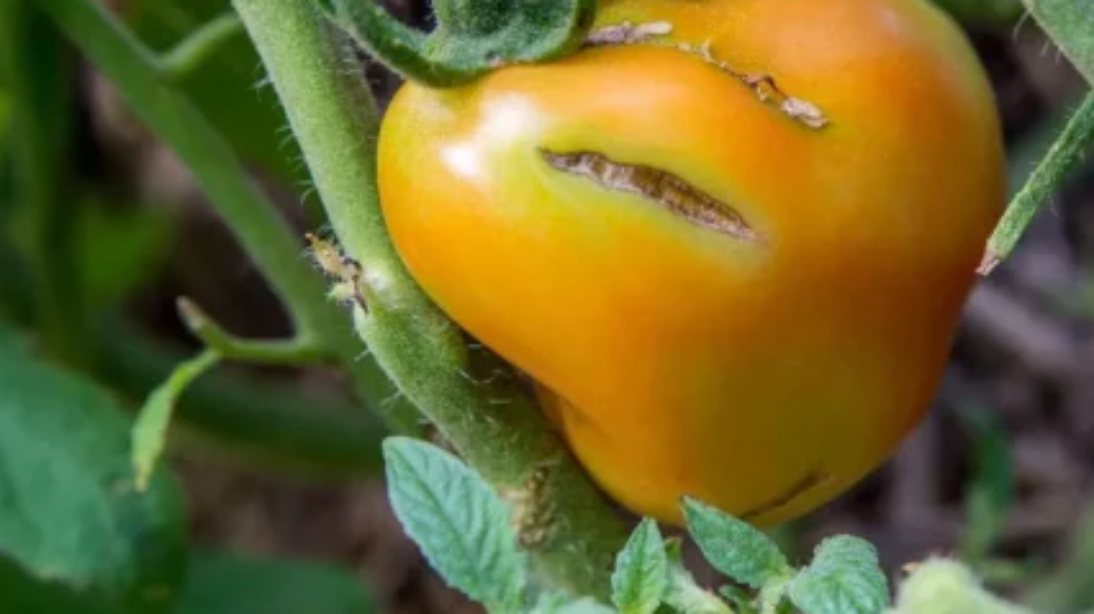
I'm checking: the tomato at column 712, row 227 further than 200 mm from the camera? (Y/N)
Y
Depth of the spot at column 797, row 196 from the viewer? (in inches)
10.6 in
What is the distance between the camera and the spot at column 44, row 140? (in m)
0.408 m
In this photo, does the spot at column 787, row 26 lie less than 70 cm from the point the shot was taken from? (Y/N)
Y
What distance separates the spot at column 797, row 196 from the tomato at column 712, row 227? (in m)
0.009 m
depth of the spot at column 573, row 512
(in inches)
11.6 in
